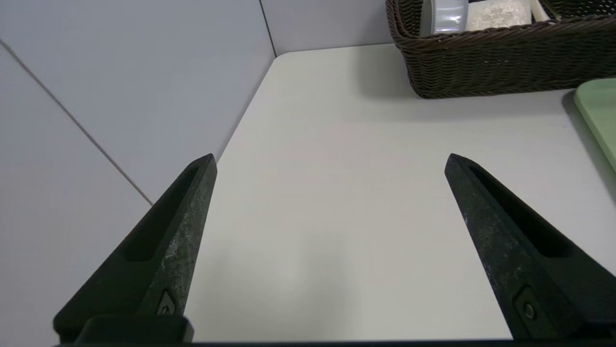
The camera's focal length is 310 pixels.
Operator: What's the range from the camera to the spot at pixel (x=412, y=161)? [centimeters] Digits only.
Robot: 35.0
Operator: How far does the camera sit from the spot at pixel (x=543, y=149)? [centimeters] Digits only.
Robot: 32.2
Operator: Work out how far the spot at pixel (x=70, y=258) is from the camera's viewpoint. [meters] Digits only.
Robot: 0.235
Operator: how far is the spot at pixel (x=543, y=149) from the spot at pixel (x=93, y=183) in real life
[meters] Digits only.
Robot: 0.430
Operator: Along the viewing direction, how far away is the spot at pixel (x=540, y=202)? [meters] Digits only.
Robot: 0.286
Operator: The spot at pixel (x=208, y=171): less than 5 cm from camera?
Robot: no
